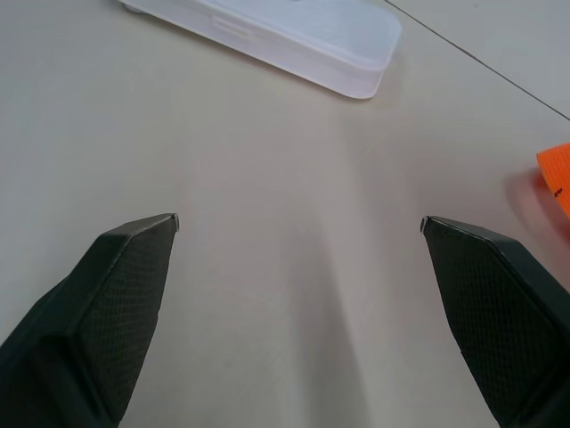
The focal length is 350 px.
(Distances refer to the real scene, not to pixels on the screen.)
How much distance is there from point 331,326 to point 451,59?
23.5cm

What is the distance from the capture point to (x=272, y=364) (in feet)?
0.397

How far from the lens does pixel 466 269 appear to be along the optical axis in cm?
7.7

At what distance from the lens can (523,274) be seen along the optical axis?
0.062 metres

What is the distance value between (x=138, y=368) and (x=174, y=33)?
0.197 meters

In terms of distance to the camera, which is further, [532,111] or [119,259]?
[532,111]

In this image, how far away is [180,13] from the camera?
0.194 m

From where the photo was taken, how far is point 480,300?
7.2 centimetres

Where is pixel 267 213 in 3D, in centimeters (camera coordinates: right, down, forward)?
(-0.6, 0.0, 15.7)

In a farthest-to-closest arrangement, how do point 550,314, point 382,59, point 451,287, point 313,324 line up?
point 382,59, point 313,324, point 451,287, point 550,314

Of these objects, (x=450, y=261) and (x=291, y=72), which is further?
(x=291, y=72)

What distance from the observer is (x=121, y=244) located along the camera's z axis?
0.224 ft

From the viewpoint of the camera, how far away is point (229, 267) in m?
0.140

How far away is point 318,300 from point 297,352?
0.022 m

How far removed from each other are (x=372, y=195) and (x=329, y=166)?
0.086ft

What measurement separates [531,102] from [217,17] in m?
0.229

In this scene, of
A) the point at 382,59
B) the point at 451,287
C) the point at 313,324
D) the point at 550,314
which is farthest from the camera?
the point at 382,59

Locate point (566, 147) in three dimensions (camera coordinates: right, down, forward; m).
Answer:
(0.157, -0.036, 0.191)

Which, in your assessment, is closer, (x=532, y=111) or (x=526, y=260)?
(x=526, y=260)

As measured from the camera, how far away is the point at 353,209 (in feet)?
0.549

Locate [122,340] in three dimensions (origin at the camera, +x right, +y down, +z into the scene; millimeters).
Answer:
(-30, 24, 66)

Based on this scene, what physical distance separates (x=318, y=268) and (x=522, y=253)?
3.38 inches

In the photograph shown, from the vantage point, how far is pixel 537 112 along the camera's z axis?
248mm
